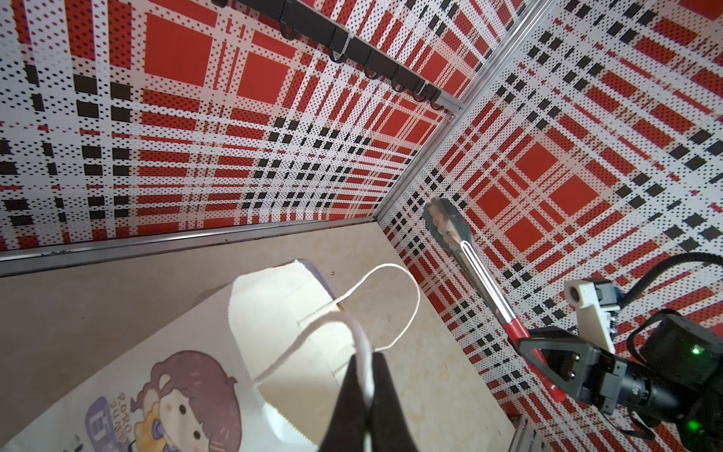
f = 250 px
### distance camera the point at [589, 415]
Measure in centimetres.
63.6 centimeters

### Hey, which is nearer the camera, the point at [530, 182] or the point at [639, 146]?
the point at [639, 146]

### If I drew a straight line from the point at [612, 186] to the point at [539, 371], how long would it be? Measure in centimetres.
47.5 centimeters

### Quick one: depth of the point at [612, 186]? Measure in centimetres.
57.0 centimeters

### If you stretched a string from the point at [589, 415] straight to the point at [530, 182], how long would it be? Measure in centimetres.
56.6 centimeters

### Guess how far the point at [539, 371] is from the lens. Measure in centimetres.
33.7 centimeters

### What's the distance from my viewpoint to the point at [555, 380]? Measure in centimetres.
32.6 centimeters

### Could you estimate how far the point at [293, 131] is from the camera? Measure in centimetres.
53.1 centimeters

